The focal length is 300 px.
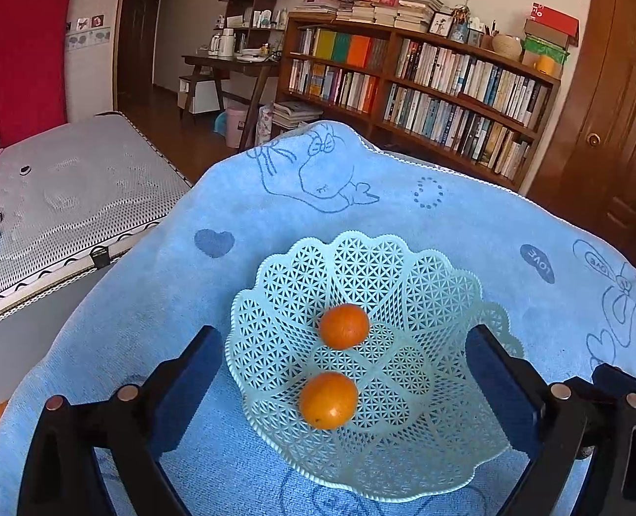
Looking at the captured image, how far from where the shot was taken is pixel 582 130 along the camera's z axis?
2.964ft

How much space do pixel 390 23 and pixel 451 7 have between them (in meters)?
0.330

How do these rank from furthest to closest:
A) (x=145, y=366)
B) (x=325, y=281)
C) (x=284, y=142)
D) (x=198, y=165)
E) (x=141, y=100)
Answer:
(x=141, y=100) > (x=198, y=165) > (x=284, y=142) > (x=325, y=281) > (x=145, y=366)

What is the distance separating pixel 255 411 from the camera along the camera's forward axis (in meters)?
0.149

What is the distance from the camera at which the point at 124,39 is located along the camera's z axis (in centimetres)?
320.5

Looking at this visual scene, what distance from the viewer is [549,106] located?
2.821 feet

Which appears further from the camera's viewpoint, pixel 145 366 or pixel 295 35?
pixel 295 35

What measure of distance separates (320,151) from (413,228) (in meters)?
0.157

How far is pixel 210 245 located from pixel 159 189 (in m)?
0.963

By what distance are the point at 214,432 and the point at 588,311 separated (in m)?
0.474

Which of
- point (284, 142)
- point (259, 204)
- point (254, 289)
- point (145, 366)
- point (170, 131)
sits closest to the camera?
point (145, 366)

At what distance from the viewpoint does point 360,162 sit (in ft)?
1.489

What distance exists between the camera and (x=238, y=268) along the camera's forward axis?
0.240 m

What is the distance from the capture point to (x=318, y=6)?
1.333m

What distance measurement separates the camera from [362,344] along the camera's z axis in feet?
0.799

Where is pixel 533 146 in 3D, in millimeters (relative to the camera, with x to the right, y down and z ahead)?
(907, -469, 983)

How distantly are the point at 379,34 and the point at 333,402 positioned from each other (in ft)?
5.682

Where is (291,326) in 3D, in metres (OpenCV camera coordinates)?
(-0.021, 0.054, 0.235)

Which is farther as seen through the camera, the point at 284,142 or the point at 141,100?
the point at 141,100

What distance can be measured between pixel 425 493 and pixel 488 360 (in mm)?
100

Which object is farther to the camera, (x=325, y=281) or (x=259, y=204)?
(x=259, y=204)

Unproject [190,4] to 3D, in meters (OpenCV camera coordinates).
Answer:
(-1.769, -3.257, 2.641)

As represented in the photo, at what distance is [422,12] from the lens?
39.08 inches
